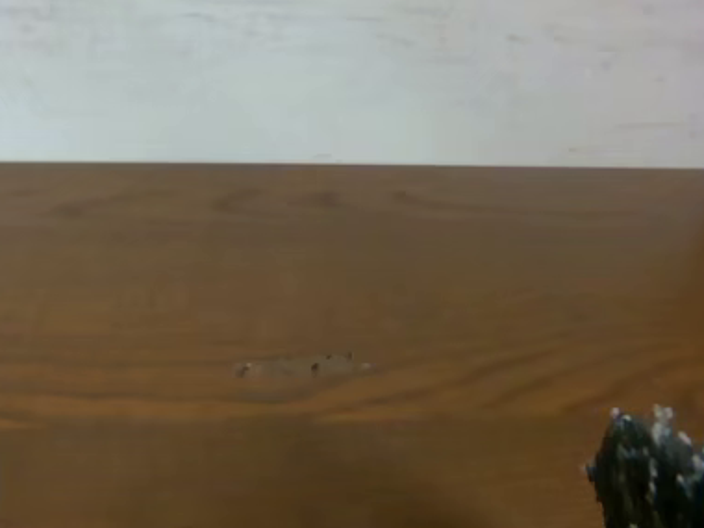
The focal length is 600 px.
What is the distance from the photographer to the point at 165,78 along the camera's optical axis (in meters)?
0.547

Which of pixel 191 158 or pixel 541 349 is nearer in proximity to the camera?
pixel 541 349

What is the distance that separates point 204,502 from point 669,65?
0.612 metres

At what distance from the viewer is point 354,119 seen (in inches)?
23.68

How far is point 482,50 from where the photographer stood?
0.592 meters

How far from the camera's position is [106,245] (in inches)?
17.53

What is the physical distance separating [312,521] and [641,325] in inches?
10.94

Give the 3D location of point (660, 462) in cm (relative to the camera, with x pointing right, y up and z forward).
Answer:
(4.2, -2.7, 8.7)

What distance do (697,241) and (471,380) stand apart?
30.3 centimetres

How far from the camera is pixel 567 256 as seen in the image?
503 mm

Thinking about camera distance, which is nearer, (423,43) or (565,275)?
(565,275)

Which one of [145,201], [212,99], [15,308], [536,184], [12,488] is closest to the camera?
[12,488]

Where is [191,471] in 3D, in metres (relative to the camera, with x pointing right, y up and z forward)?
(-0.078, -0.101, 0.284)

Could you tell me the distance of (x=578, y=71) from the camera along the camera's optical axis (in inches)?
24.46

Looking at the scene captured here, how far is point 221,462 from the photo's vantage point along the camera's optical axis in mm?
291

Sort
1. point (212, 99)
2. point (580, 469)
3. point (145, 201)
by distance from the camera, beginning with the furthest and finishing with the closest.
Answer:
point (212, 99) → point (145, 201) → point (580, 469)

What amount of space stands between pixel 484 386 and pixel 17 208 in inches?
15.56

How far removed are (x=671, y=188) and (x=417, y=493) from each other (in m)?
0.493

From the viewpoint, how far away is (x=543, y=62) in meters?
0.610

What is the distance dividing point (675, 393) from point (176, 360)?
11.59 inches

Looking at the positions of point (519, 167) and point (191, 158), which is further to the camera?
point (519, 167)

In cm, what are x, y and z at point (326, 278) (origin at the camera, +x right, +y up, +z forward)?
(-1.9, -1.1, 43.9)

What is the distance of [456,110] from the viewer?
0.618 meters
